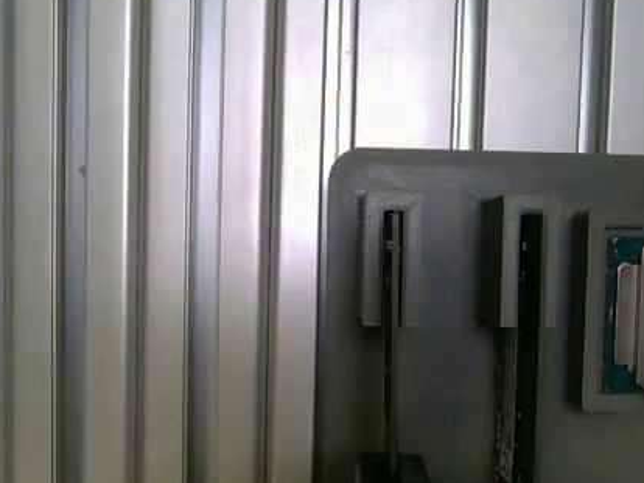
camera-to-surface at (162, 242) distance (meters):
0.189
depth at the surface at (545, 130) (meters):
0.189
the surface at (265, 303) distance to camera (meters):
0.189
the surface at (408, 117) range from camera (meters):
0.189
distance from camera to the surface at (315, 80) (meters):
0.190
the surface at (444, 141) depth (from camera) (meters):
0.189
